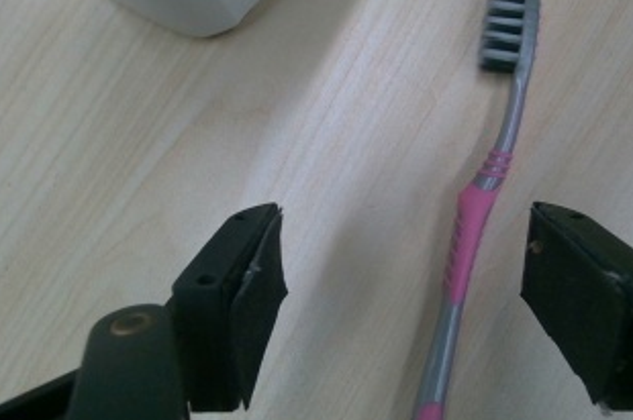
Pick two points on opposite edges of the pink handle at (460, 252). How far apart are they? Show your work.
True size ≈ 3.4 cm
Endpoints: (448, 292), (479, 191)
Apparent size = √((479 − 448)² + (292 − 191)²) = 106 px
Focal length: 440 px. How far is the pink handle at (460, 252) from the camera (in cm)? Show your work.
Depth = focal length × true size / apparent size = 440 × 3.4 / 106 = 14.1 cm
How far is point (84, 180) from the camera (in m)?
0.156
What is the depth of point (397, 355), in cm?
15.0
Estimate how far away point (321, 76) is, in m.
0.155
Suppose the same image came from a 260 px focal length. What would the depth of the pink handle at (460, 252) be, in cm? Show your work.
Depth = focal length × true size / apparent size = 260 × 3.4 / 106 = 8.3 cm
